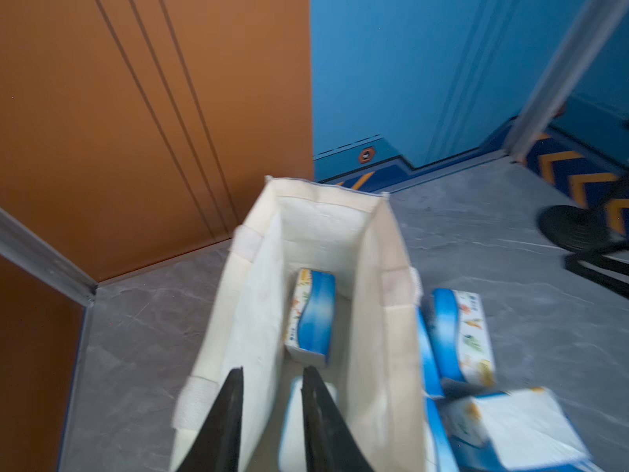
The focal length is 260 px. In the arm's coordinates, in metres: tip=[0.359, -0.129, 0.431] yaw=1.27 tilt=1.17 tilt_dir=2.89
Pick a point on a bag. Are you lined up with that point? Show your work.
Bag: at (256, 310)
Spot straight below the gripper: (307, 447)
Offset right in the image ≈ -0.053 m
Offset up in the image ≈ 0.126 m
Image right, in the arm's axes = (cos(yaw), sin(yaw)) = (cos(1.27), sin(1.27)) = (0.296, 0.955)
Image up, in the arm's axes = (-sin(yaw), cos(yaw)) = (-0.955, 0.296)
Move = offset right × image right + offset up × image up = -0.053 × (0.296, 0.955) + 0.126 × (-0.955, 0.296) = (-0.136, -0.013) m
New position = tip + move = (0.359, -0.129) + (-0.136, -0.013) = (0.223, -0.142) m
Distance to move = √((-0.136)² + (-0.013)²) = 0.137 m
Lined up (within 0.02 m)? 0.137 ≥ 0.02, so no
